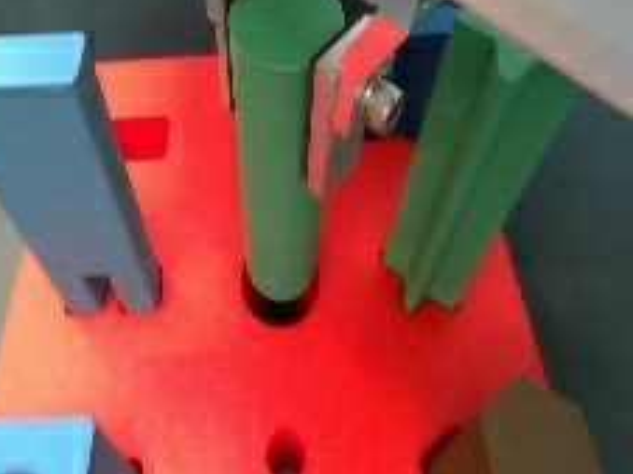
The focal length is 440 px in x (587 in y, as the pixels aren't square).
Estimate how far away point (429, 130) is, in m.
0.15
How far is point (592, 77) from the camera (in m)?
0.06
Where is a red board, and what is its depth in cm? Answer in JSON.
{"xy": [197, 391], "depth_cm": 17.8}
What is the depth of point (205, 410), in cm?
17.4
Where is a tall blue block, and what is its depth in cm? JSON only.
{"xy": [29, 113], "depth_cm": 11.8}
